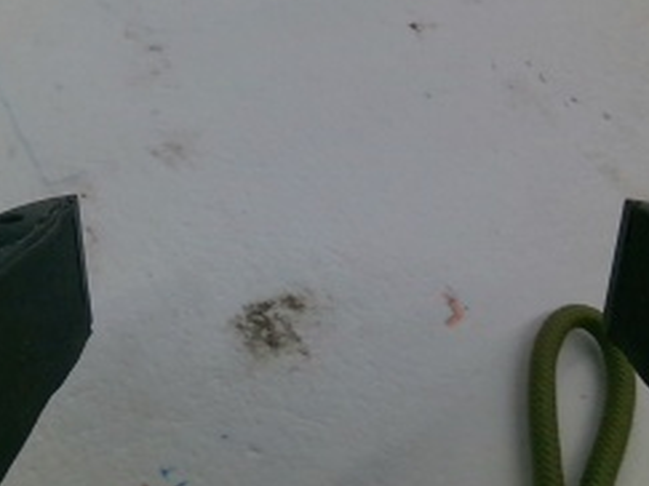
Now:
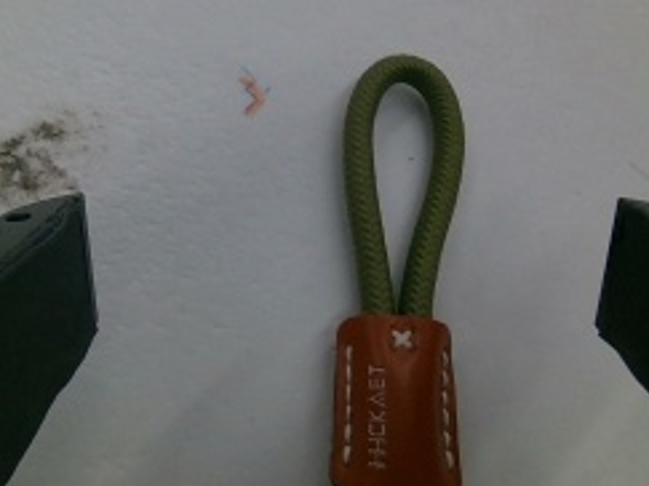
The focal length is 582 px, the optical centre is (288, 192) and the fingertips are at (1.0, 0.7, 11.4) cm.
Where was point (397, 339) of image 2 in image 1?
out of view
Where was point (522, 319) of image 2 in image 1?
out of view
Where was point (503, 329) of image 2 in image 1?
out of view
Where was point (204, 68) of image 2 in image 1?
[416, 278]
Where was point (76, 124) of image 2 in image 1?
[313, 301]
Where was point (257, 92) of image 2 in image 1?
[457, 308]
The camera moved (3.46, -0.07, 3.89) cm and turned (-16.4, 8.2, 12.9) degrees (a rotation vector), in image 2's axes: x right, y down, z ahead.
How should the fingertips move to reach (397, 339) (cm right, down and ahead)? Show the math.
Match in image 1: out of view, so can't triangulate
Estimated depth ≈ 11.4 cm
Right of the camera = (x - centre x) × depth / focal length = (397 - 288) × 11.4 / 582 = 2.1 cm
Down from the camera = (y - centre y) × depth / focal length = (339 - 192) × 11.4 / 582 = 2.9 cm
Offset = (right, down, depth) - fingertips = (2.1, 2.9, 11.4) - (1.0, 0.7, 11.4) = (1.1, 2.2, 0.0) cm
If I closed now, would that point be between the fingertips? no
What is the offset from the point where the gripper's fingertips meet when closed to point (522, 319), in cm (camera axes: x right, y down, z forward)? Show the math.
Match in image 1: out of view, so can't triangulate
Estimated depth ≈ 13.2 cm
Right of the camera = (x - centre x) × depth / focal length = (522 - 288) × 13.2 / 582 = 5.3 cm
Down from the camera = (y - centre y) × depth / focal length = (319 - 192) × 13.2 / 582 = 2.9 cm
Offset = (right, down, depth) - fingertips = (5.3, 2.9, 13.2) - (1.0, 0.7, 11.4) = (4.3, 2.2, 1.8) cm
If I closed now, would that point be between the fingertips? no
